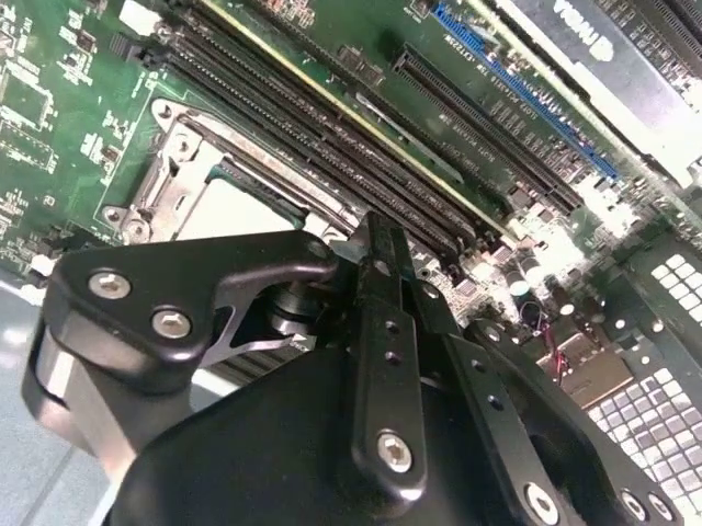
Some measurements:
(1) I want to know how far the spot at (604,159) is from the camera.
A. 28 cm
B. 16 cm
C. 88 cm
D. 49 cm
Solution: B
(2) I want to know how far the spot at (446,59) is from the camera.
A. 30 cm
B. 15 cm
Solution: B
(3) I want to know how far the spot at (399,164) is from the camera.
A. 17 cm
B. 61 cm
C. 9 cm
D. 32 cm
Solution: A
